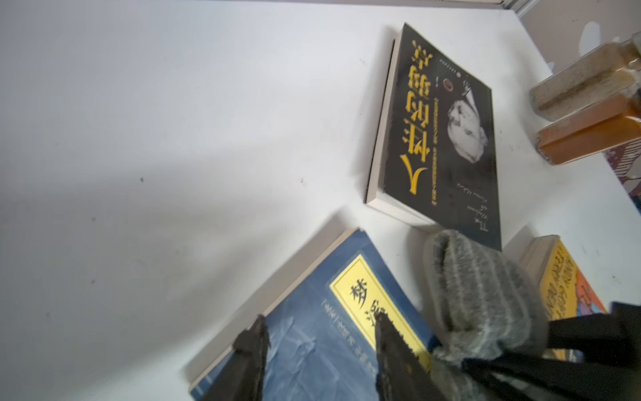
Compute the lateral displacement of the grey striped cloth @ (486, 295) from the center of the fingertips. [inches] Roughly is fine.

Just about 5 inches to the right.

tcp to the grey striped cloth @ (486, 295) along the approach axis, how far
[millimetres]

Close to 50 millimetres.

